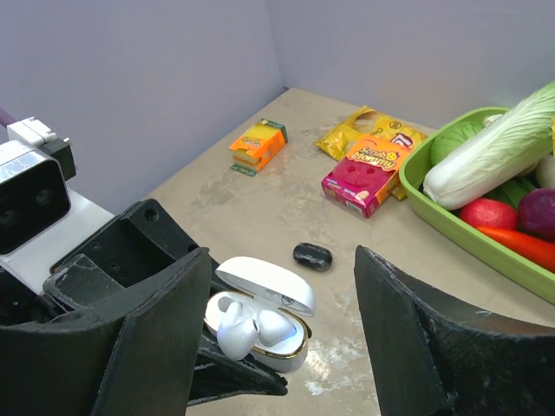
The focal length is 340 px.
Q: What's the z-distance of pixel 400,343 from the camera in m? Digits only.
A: 0.089
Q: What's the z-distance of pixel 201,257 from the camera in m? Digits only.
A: 0.131
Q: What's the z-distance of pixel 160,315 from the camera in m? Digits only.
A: 0.090
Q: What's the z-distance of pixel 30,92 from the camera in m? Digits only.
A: 0.571
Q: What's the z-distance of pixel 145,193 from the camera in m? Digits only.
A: 0.807
